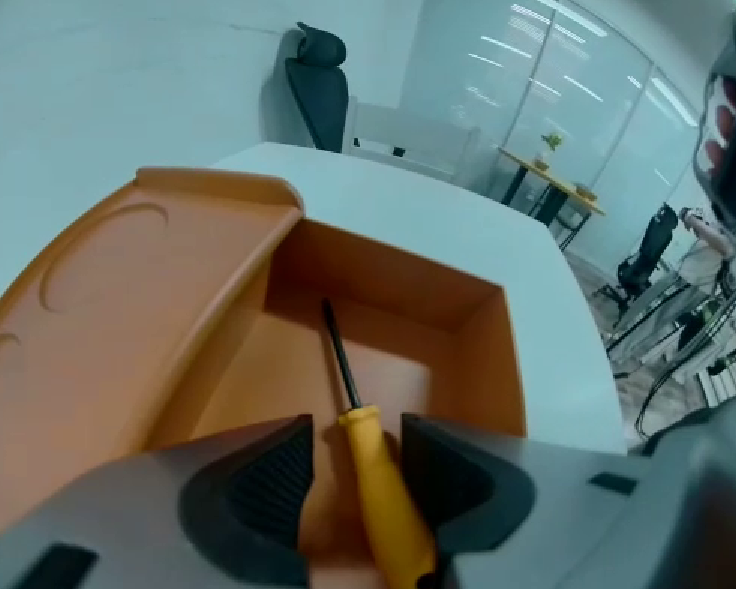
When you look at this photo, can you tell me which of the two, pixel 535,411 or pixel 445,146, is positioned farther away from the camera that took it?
pixel 445,146
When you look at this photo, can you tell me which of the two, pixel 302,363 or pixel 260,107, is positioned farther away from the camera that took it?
pixel 260,107
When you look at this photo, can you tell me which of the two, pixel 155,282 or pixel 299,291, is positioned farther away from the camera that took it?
pixel 299,291
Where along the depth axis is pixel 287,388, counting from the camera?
108 mm
